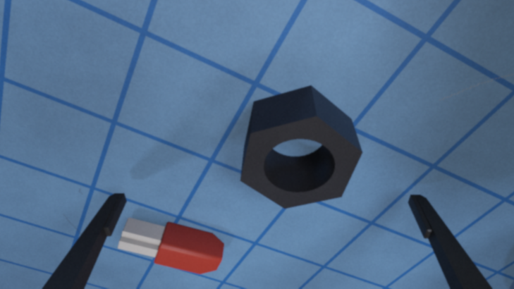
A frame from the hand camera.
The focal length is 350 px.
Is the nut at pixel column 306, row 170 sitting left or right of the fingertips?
right
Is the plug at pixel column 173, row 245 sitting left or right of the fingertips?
left
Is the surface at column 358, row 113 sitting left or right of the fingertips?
right
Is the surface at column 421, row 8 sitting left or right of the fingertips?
right
